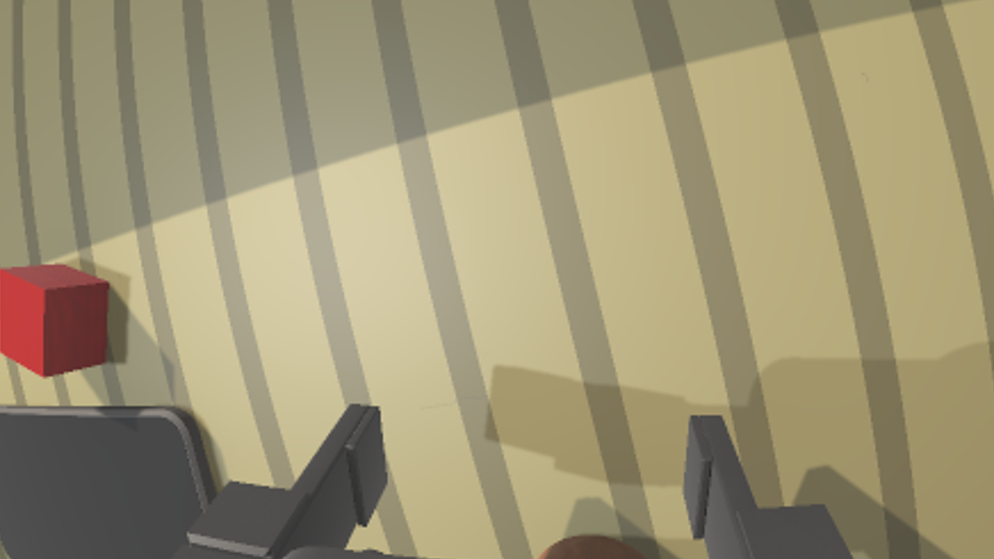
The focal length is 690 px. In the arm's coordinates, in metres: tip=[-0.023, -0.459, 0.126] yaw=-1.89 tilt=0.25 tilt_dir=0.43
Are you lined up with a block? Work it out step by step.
Block: at (53, 318)
Going straight down, the gripper lands at: (559, 415)
Error right in the picture: about -0.161 m
Error up in the picture: about 0.015 m
Picture right, in the arm's axes = (cos(yaw), sin(yaw)) = (cos(-1.89), sin(-1.89)) = (-0.314, -0.949)
Picture up, in the arm's axes = (-sin(yaw), cos(yaw)) = (0.949, -0.314)
Move = error right * picture right + error up * picture up = -0.161 * (-0.314, -0.949) + 0.015 * (0.949, -0.314) = (0.065, 0.148) m
Goal = tip + move = (-0.023, -0.459) + (0.065, 0.148) = (0.042, -0.311) m
Distance to move = sqrt(0.065^2 + 0.148^2) = 0.162 m
Lined up (within 0.02 m)? 0.162 >= 0.02, so no
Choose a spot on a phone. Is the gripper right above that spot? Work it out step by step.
Phone: at (94, 491)
Going straight down, the gripper lands at: (559, 415)
Error right in the picture: about -0.172 m
Error up in the picture: about -0.053 m
Picture right, in the arm's axes = (cos(yaw), sin(yaw)) = (cos(-1.89), sin(-1.89)) = (-0.314, -0.949)
Picture up, in the arm's axes = (-sin(yaw), cos(yaw)) = (0.949, -0.314)
Move = error right * picture right + error up * picture up = -0.172 * (-0.314, -0.949) + (-0.053) * (0.949, -0.314) = (0.004, 0.180) m
Goal = tip + move = (-0.023, -0.459) + (0.004, 0.180) = (-0.019, -0.279) m
Distance to move = sqrt(0.004^2 + 0.180^2) = 0.180 m
Lined up (within 0.02 m)? 0.180 >= 0.02, so no
